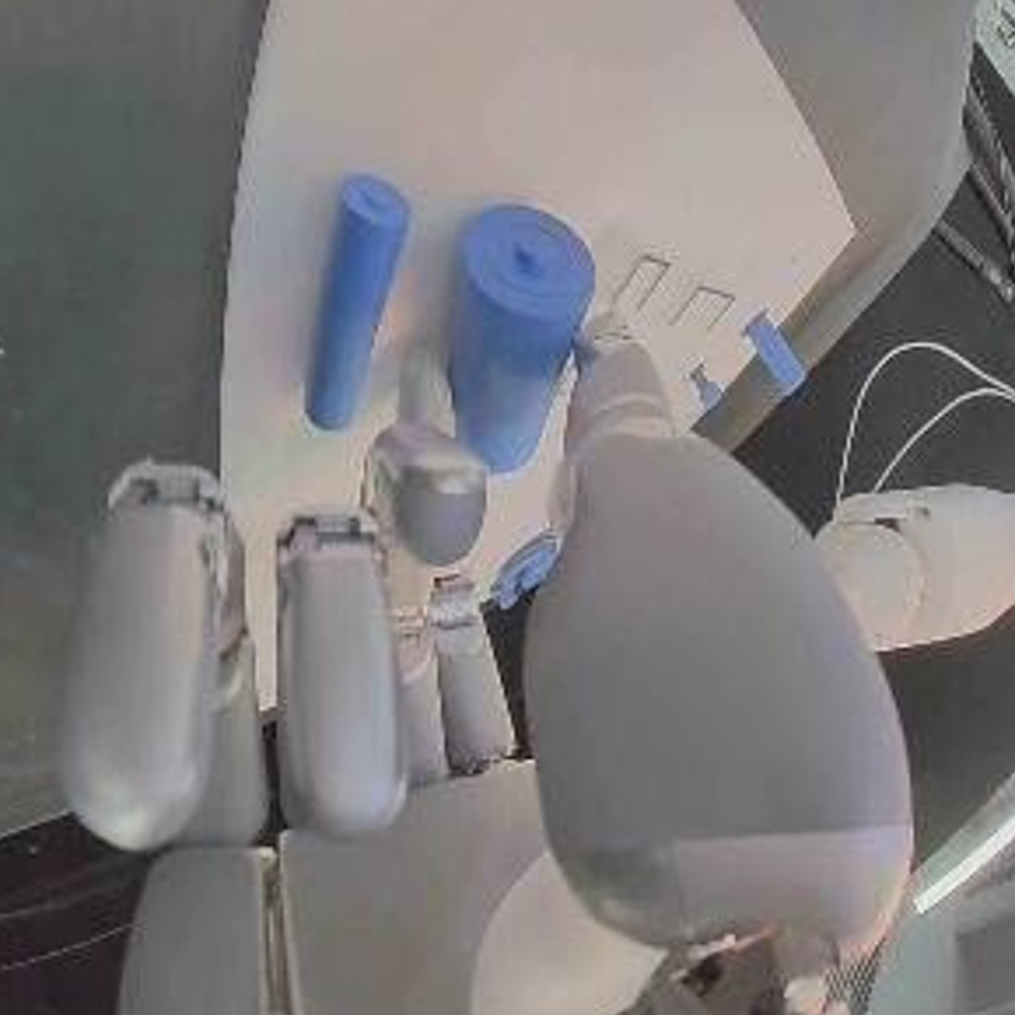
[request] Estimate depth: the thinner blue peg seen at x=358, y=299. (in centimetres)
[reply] 8.6
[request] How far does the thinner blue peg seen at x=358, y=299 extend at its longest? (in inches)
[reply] 2.0
